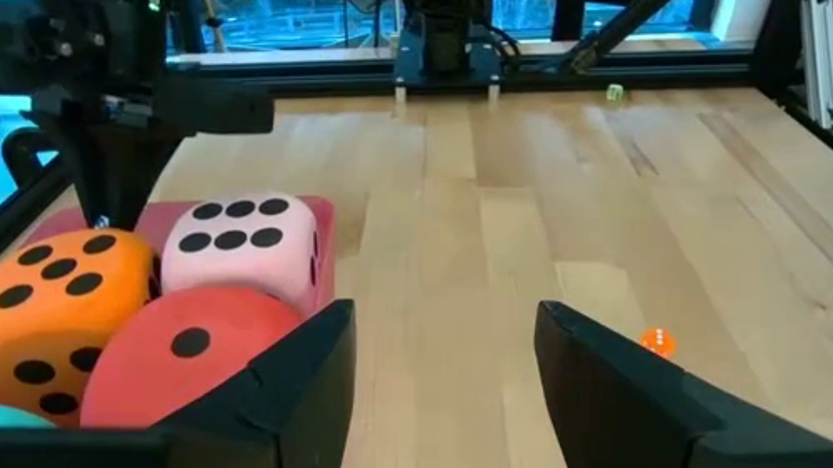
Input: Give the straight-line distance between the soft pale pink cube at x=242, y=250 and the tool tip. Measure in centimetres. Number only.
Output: 18
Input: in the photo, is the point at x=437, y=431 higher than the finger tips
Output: no
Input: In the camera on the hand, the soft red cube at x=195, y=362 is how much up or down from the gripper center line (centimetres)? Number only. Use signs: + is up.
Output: -6
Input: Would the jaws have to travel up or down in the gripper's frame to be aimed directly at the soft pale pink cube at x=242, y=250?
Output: down
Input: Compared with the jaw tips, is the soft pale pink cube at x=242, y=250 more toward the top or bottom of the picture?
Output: top
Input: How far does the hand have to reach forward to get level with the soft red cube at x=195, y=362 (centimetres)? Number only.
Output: 8
